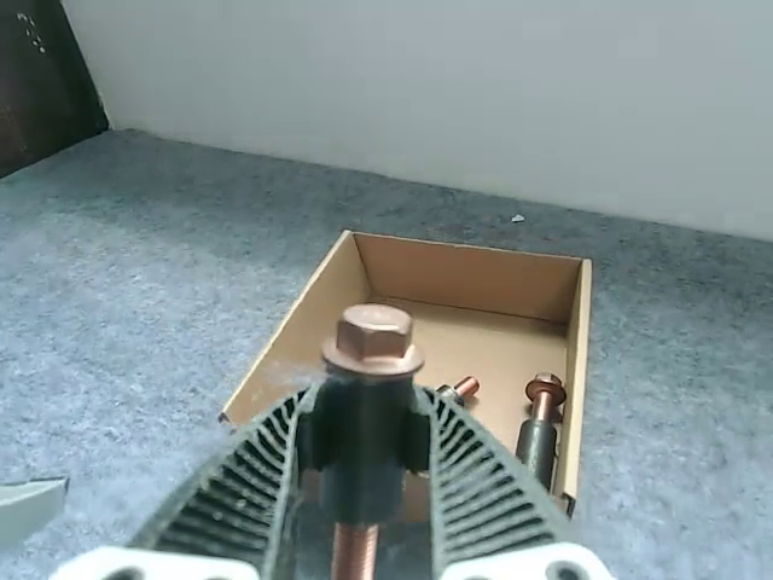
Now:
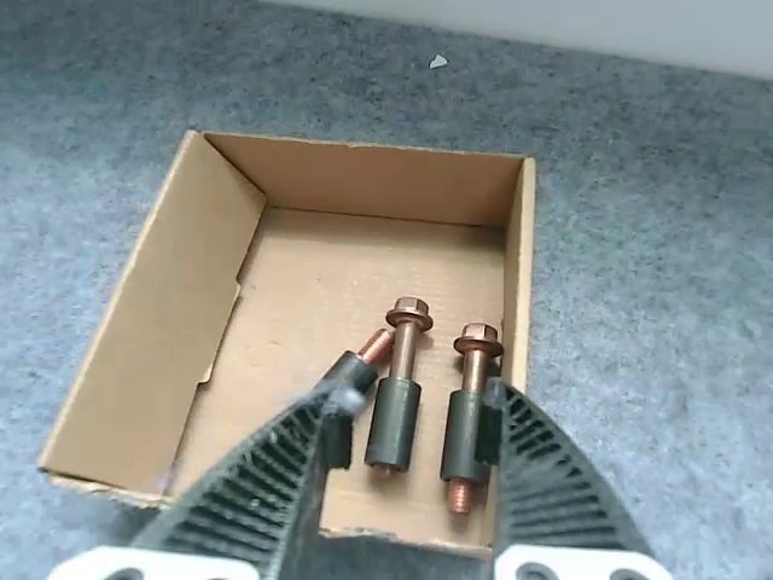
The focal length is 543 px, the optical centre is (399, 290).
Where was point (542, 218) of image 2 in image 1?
[598, 319]
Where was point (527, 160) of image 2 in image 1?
[585, 260]
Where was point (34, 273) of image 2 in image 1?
[205, 326]
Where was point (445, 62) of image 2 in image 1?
[523, 218]
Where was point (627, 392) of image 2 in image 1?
[672, 445]
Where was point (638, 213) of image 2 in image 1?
[677, 322]
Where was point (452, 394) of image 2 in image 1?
[522, 424]
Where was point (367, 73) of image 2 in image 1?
[463, 222]
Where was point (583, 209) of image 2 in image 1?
[632, 316]
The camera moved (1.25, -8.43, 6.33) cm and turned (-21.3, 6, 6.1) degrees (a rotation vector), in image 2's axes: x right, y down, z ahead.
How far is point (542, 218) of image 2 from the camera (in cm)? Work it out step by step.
Match in image 1: (598, 319)
Lens distortion: small
Without the rotation = (598, 319) rotated by (21.3, -6, -6.1) degrees = (536, 94)
Disparity in y = 94 − 218 = -124 px
Pixels from centre = 94 − 290 = -196 px
Depth = (focal length × move down − pixels from centre × move ahead) ÷ disparity = (543 × (-8.43) − (-196) × 6.33) ÷ (-124) = (-4577.49 − (-1240.68)) ÷ (-124) = -3336.81 ÷ (-124) = 26.9 cm
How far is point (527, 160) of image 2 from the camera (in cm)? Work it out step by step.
Match in image 1: (585, 260)
Lens distortion: small
Without the rotation = (585, 260) rotated by (21.3, -6, -6.1) degrees = (523, 29)
Disparity in y = 29 − 160 = -131 px
Pixels from centre = 29 − 290 = -261 px
Depth = (focal length × move down − pixels from centre × move ahead) ÷ disparity = (543 × (-8.43) − (-261) × 6.33) ÷ (-131) = (-4577.49 − (-1652.13)) ÷ (-131) = -2925.36 ÷ (-131) = 22.3 cm
